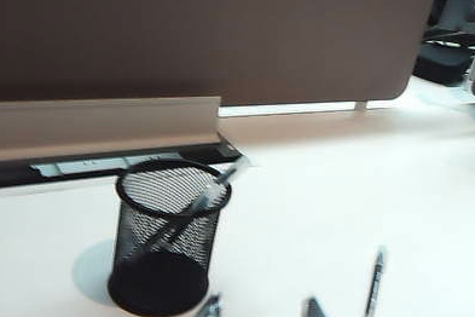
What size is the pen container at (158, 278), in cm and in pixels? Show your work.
True size ≈ 12.5 cm
Edge pixels: (162, 316), (175, 160)
Apparent size = √((175 - 162)² + (316 - 160)²) = 157 px
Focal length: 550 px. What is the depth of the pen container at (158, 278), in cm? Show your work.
Distance from the camera = focal length × true size / apparent size = 550 × 12.5 / 157 = 43.8 cm
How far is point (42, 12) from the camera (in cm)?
62.9
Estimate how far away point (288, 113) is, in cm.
92.5
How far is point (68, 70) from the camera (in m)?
0.67
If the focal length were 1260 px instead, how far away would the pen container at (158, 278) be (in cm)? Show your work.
Distance from the camera = focal length × true size / apparent size = 1260 × 12.5 / 157 = 100.3 cm
